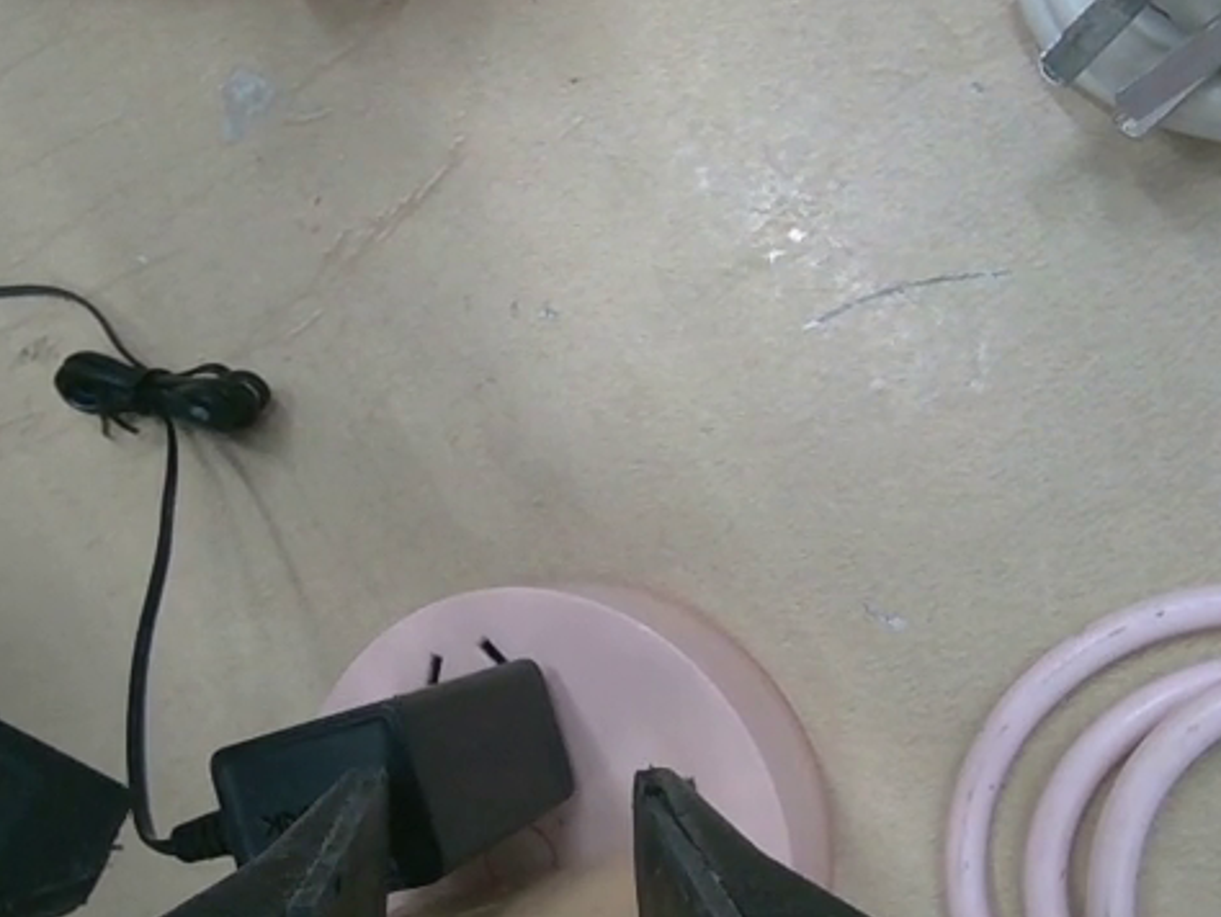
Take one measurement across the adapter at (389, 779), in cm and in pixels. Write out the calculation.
True size ≈ 2.5 cm
Opposite edges: (367, 706), (421, 884)
Apparent size = √((421 − 367)² + (884 − 706)²) = 186 px
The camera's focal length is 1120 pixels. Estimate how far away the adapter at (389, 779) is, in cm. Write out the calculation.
Distance from the camera = focal length × true size ÷ apparent size = 1120 × 2.5 ÷ 186 = 15.1 cm
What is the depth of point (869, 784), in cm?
20.5
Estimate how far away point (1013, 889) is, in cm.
19.5
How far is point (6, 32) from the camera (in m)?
0.297
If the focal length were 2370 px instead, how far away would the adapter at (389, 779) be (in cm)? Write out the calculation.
Distance from the camera = focal length × true size ÷ apparent size = 2370 × 2.5 ÷ 186 = 31.9 cm
